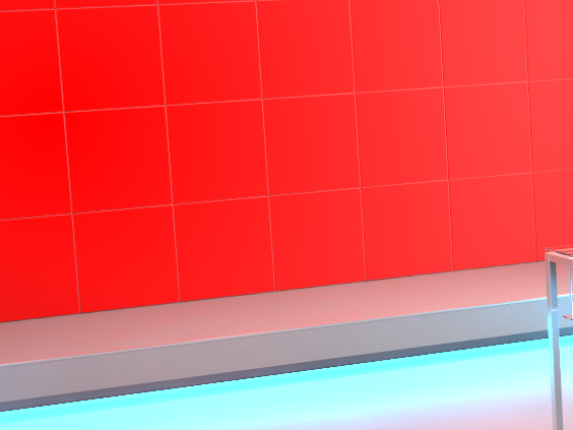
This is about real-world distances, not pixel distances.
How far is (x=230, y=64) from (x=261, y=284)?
1.14 m

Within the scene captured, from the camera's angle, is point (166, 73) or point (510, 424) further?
point (166, 73)

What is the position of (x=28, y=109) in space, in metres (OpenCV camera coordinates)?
(-1.25, -0.51, 4.30)

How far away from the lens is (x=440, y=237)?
492cm

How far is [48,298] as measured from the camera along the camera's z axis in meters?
4.41

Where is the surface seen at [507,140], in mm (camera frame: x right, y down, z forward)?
(1208, -408, 4968)

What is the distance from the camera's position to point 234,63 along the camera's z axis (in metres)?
4.53

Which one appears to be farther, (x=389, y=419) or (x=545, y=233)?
(x=545, y=233)

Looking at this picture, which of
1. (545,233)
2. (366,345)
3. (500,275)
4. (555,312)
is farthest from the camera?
(545,233)

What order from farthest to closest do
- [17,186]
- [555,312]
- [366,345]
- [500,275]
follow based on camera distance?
1. [500,275]
2. [17,186]
3. [366,345]
4. [555,312]

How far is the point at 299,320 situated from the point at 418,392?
2.03 feet

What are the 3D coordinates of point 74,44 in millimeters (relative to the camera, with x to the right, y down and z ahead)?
(-1033, -831, 4321)

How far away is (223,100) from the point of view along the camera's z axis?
4537 millimetres

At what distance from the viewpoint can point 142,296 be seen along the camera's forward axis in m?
4.53

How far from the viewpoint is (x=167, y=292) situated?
456 centimetres

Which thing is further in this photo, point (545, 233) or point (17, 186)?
point (545, 233)

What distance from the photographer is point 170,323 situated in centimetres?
414

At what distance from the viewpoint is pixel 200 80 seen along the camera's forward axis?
14.7 feet

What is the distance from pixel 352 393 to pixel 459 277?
126 centimetres

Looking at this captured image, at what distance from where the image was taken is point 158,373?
3.78m

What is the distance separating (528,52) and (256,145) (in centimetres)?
161

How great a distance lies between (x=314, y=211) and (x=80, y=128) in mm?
1274

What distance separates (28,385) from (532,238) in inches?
112
